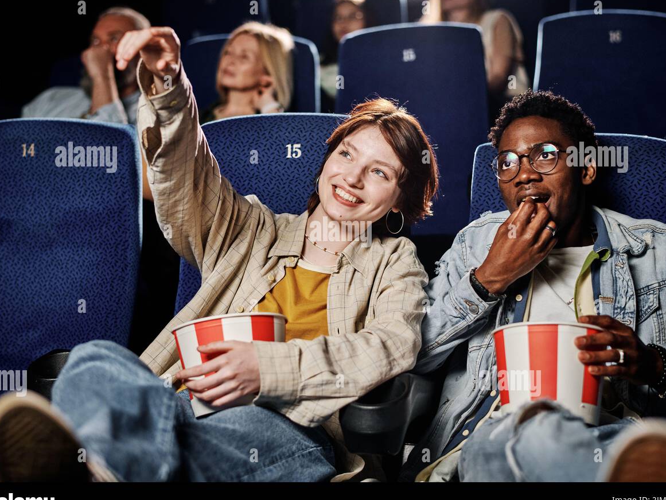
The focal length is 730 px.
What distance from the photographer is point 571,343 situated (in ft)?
3.54

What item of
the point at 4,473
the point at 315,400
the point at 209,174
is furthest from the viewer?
the point at 209,174

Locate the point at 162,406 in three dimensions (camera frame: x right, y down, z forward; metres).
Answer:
(-0.23, 0.21, 1.01)

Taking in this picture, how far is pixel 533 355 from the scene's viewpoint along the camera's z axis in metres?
1.08

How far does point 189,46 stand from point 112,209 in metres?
1.11

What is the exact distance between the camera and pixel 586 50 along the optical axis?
198 centimetres

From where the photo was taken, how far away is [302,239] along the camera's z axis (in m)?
1.43

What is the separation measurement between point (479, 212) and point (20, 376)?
101 centimetres

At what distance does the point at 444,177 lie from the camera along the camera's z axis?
1.82 meters

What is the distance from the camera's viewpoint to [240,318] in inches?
44.0

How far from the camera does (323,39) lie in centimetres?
293

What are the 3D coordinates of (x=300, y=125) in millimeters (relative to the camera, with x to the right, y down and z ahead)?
(-69, -267, 1578)

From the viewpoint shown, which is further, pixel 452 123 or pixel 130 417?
pixel 452 123

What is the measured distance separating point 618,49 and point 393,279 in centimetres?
105

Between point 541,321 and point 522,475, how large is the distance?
0.23 m

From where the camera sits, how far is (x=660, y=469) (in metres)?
0.92

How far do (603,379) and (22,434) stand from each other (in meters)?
0.84

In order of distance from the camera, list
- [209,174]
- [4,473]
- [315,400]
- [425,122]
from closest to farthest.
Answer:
1. [4,473]
2. [315,400]
3. [209,174]
4. [425,122]

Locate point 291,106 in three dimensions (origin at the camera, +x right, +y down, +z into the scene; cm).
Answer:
(-13, -45, 231)

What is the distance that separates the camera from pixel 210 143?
1.58 m

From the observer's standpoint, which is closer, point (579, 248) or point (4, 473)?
point (4, 473)

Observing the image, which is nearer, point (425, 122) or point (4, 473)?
point (4, 473)

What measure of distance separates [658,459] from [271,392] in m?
0.55
